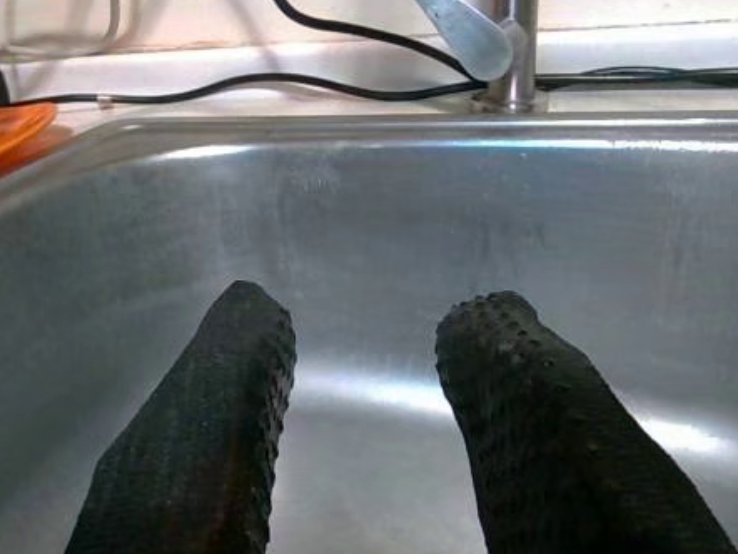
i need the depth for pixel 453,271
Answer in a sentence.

The depth is 390 millimeters.

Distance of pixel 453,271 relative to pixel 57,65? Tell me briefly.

Best guess: 365 millimeters.

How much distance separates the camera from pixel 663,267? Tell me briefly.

358 millimeters.

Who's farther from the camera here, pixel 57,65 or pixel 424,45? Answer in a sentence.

My answer is pixel 57,65.

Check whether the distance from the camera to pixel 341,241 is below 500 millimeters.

Yes.

